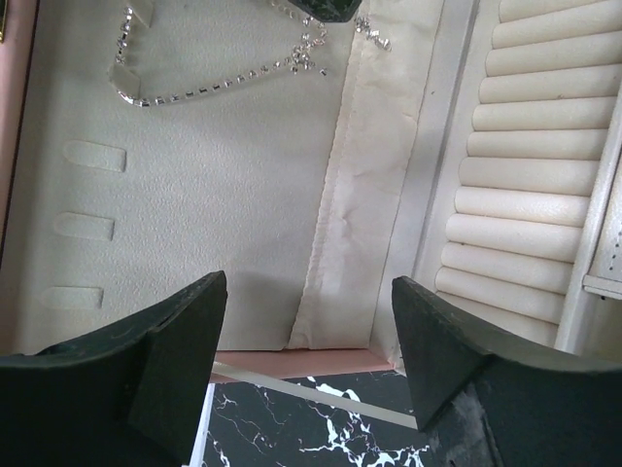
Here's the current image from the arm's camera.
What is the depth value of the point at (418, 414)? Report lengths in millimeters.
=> The camera is 114 millimeters from the point at (418, 414).
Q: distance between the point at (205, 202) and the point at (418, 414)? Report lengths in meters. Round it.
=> About 0.11 meters apart.
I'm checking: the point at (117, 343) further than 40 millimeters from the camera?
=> yes
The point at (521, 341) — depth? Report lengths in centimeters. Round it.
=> 9 centimeters or so.
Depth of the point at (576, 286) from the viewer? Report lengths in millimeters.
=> 146 millimeters.
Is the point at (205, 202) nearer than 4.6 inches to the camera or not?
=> no
